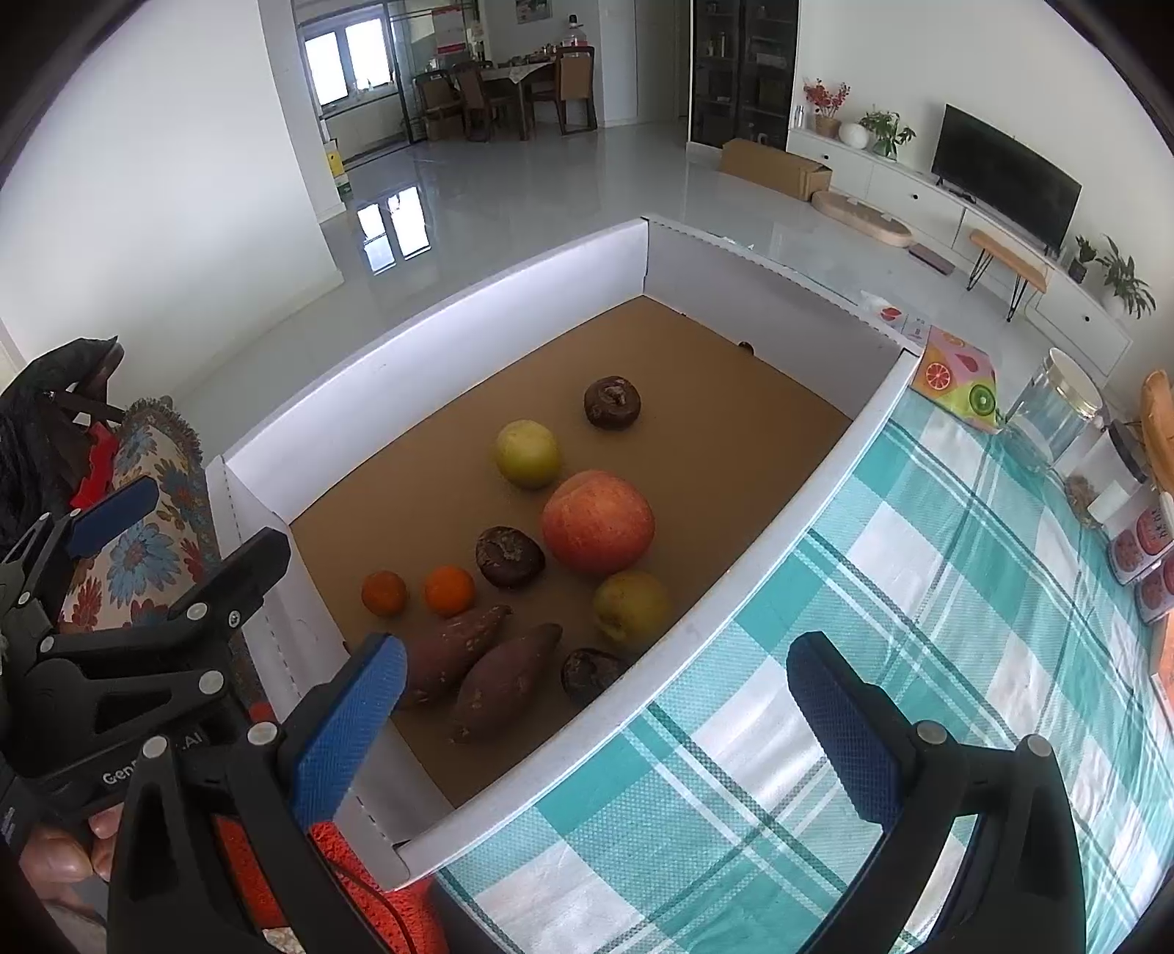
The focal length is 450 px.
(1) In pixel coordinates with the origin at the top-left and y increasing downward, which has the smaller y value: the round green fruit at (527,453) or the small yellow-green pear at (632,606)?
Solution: The round green fruit.
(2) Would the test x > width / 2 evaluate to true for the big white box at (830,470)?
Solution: Yes.
